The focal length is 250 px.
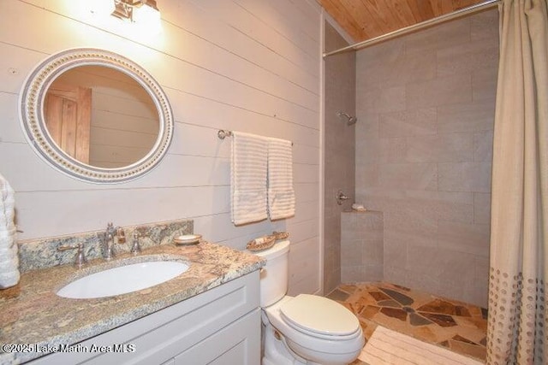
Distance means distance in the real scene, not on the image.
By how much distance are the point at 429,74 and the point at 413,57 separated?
0.26m

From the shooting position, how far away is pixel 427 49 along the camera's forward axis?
2.55 metres

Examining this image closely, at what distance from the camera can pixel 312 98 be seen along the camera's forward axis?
7.39 feet

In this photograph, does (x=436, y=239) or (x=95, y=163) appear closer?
(x=95, y=163)

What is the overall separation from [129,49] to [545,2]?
2.23 m

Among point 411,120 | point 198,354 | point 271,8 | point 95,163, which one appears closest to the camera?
point 198,354

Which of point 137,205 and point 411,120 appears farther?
point 411,120

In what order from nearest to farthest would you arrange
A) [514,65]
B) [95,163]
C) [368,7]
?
[95,163], [514,65], [368,7]

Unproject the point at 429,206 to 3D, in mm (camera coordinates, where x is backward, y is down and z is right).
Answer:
(-2525, 247, 1598)

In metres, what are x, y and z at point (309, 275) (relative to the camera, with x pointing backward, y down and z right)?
(-2.20, 0.84, 0.32)

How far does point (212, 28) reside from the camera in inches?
55.5

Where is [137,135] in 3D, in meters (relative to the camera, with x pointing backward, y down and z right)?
(-1.15, -0.22, -0.64)

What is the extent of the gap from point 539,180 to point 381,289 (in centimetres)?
172

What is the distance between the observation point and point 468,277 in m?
2.31

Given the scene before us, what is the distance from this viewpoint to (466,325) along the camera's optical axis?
199 cm

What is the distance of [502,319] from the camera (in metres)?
1.43

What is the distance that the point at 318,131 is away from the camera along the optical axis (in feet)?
7.66

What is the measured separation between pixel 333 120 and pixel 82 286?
2.36m

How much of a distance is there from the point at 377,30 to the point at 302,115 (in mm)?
1441

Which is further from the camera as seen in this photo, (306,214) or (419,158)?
(419,158)

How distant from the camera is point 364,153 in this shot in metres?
2.94

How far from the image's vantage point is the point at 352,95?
2898mm

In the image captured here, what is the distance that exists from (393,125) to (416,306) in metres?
1.85
